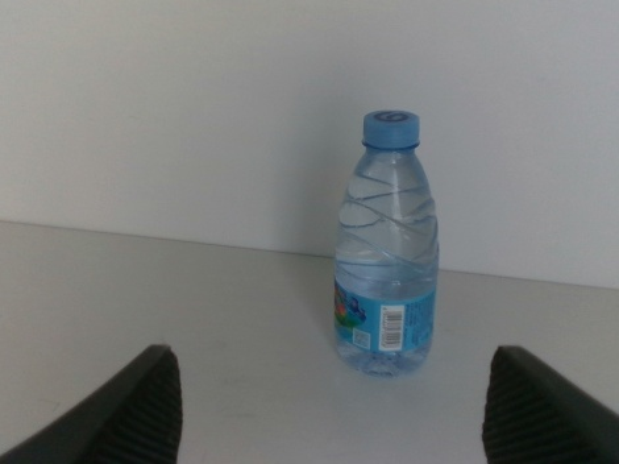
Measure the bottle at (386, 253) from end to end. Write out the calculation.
Real span: about 16.6 cm
Opposite edges: (378, 373), (397, 111)
Apparent span = sqrt((397 - 378)^2 + (373 - 111)^2) = 263 px
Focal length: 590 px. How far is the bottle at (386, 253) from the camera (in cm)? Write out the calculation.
Depth = focal length * real span / apparent span = 590 * 16.6 / 263 = 37.2 cm
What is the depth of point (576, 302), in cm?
47.3
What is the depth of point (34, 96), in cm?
52.8
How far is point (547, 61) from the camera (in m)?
0.42
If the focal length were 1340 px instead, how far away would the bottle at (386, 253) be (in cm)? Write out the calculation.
Depth = focal length * real span / apparent span = 1340 * 16.6 / 263 = 84.6 cm
